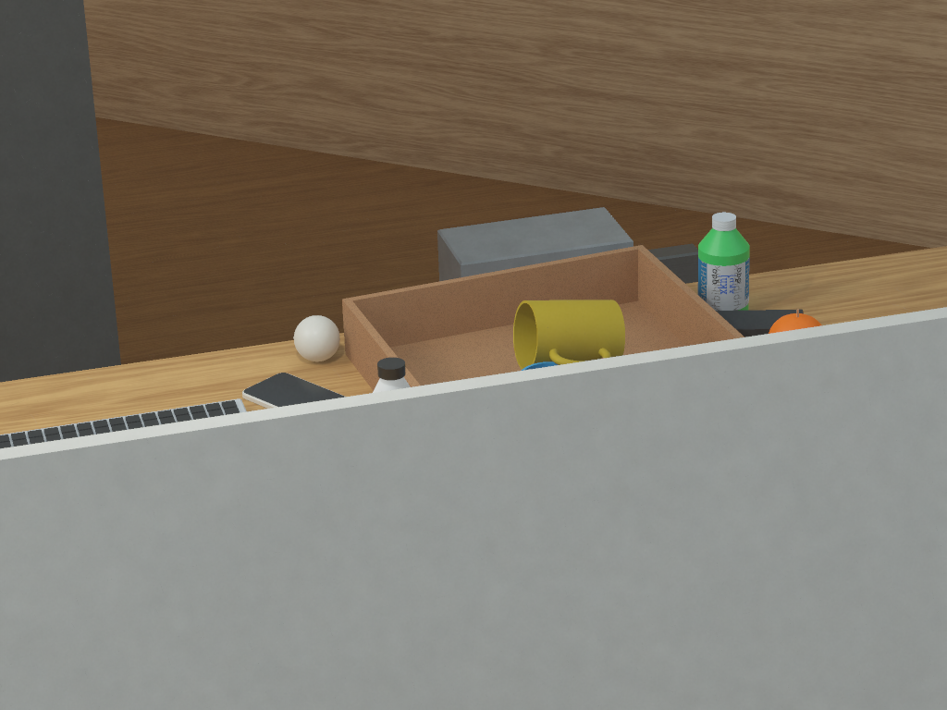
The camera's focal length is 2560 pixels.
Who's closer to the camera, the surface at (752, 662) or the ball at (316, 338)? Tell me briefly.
It's the surface at (752, 662).
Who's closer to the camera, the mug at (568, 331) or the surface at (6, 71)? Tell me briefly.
It's the mug at (568, 331).
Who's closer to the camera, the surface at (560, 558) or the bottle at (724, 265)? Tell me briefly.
It's the surface at (560, 558).
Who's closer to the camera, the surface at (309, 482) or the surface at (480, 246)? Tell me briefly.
It's the surface at (309, 482).
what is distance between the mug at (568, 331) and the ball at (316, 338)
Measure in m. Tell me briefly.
roughly 0.35 m
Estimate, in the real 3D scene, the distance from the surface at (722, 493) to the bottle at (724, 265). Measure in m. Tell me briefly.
Just about 0.91 m.
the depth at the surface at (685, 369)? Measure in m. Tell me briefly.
It's roughly 2.25 m from the lens.
